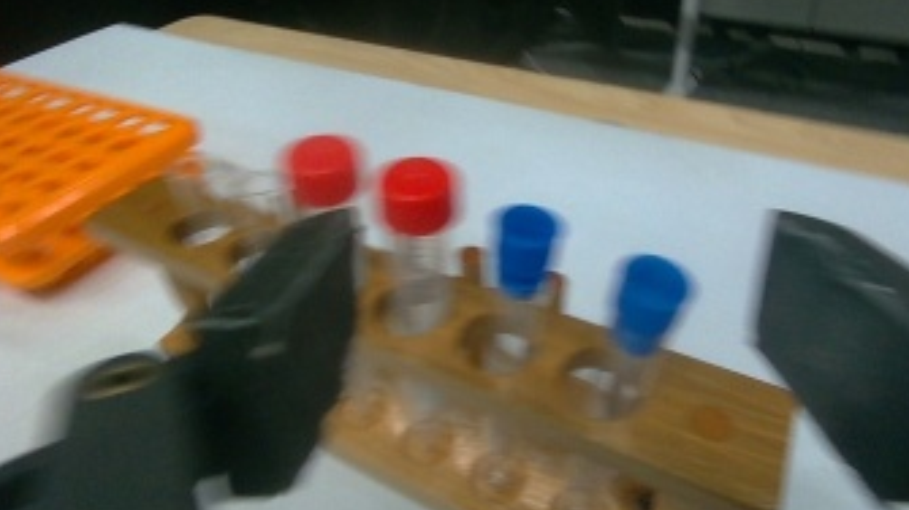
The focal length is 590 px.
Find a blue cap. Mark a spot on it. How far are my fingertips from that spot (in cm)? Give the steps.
Where the fingertips would meet: pixel (544, 250), depth ≈ 11.2 cm
Blue cap: pixel (658, 288), depth ≈ 12.7 cm
Ahead = object depth − fingertip depth = 12.7 − 11.2 = 1.5 cm
Right of the fingertips ≈ 2.6 cm
Down from the fingertips ≈ 0.9 cm
Total distance = √(ahead² + right² + down²) = √(1.5² + 2.6² + 0.9²) = 3.1 cm
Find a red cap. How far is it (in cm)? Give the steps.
Location: (416, 183)
Edges: (381, 196), (451, 196)
Span in pixels = 451 − 381 = 70 px
Actual span ≈ 1.6 cm
Distance from the camera = focal length × actual span ÷ span in pixels = 590 × 1.6 ÷ 70 = 13.5 cm
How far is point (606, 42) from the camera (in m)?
1.75
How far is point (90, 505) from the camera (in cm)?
4.5
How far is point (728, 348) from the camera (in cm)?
26.1
